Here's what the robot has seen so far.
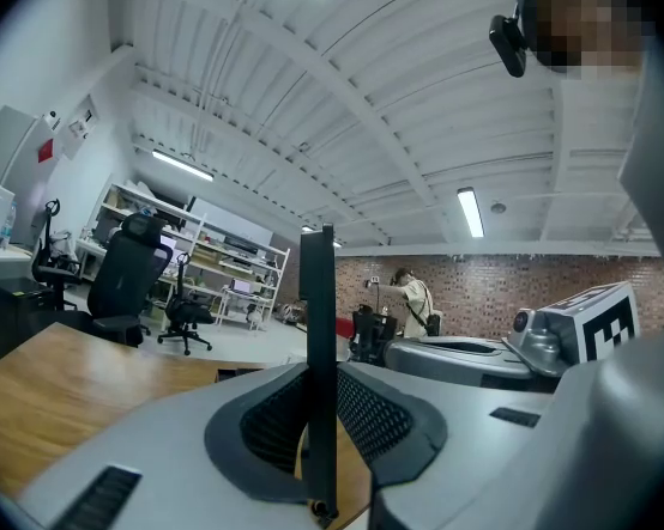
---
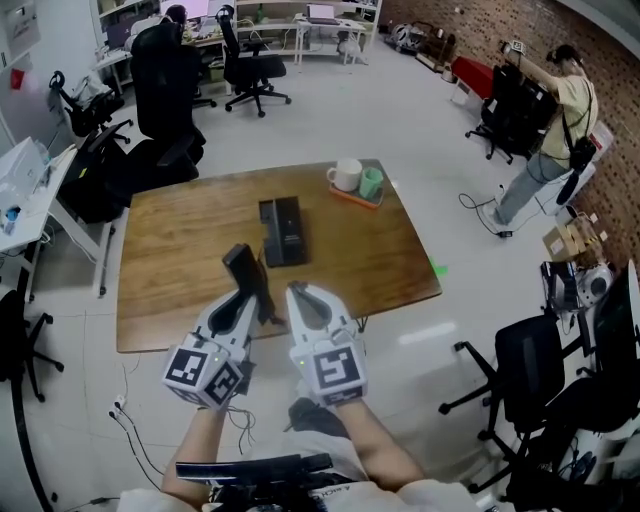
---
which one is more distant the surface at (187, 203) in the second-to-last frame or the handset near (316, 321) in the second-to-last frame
That would be the surface at (187, 203) in the second-to-last frame.
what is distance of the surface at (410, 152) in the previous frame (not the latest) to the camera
Estimated at 183 centimeters.
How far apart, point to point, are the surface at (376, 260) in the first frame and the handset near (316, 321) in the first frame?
It's about 432 centimeters.
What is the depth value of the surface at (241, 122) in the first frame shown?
Close to 183 centimeters.
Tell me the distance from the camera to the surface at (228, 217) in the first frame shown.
Close to 472 centimeters.
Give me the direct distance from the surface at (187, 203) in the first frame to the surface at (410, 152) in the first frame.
Around 518 centimeters, point to point.
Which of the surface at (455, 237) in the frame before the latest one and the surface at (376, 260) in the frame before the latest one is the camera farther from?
Farther: the surface at (376, 260) in the frame before the latest one
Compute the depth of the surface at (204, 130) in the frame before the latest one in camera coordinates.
About 200 centimeters from the camera.
